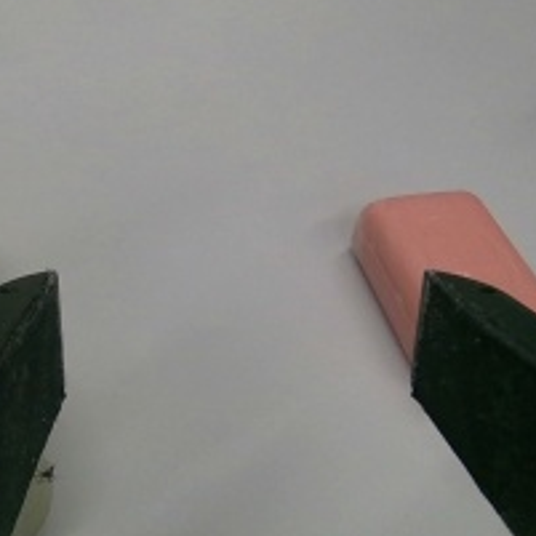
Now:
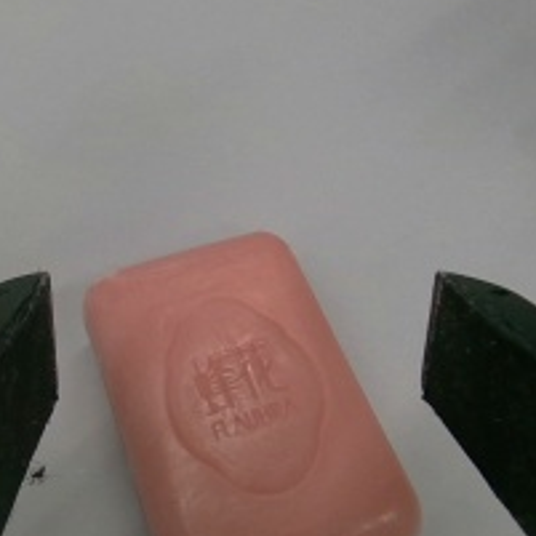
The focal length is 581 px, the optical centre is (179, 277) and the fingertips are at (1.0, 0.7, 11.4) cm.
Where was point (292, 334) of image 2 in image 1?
[489, 242]
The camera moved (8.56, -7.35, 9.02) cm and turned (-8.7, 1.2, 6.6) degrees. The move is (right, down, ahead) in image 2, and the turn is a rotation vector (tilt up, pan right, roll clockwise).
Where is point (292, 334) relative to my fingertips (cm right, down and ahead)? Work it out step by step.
In image 1: (489, 242)
Lens distortion: small
Corrected for the turn = (489, 242) rotated by (8.7, -1.2, -6.6) degrees = (470, 117)
Disparity in y = 117 - 334 = -217 px
Pixels from centre = 117 - 277 = -160 px
Depth = (focal length * move down - pixels from centre * move ahead) / disparity = (581 * (-7.35) - (-160) * 9.02) / (-217) = (-4270.35 - (-1443.2)) / (-217) = -2827.15 / (-217) = 13.0 cm
Right of the camera = (x - centre x) * depth / focal length = (292 - 179) * 13.0 / 581 = 2.5 cm
Down from the camera = (y - centre y) * depth / focal length = (334 - 277) * 13.0 / 581 = 1.3 cm
Offset = (right, down, depth) - fingertips = (2.5, 1.3, 13.0) - (1.0, 0.7, 11.4) = (1.5, 0.6, 1.6) cm
Is that point where the fingertips would close? maybe
